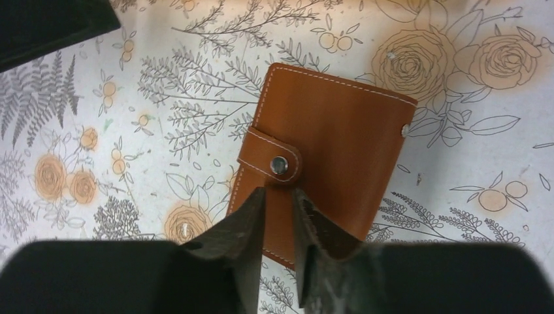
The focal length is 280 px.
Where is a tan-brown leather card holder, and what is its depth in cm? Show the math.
Position in the image: (324, 134)
Opposite edges: (242, 144), (383, 194)
Apparent span = √((383 - 242)² + (194 - 144)²) = 150 px
True span ≈ 7.8 cm
Depth = focal length · true span / apparent span = 280 · 7.8 / 150 = 14.6 cm
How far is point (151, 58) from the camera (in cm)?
20.3
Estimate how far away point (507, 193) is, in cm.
13.4
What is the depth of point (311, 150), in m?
0.15
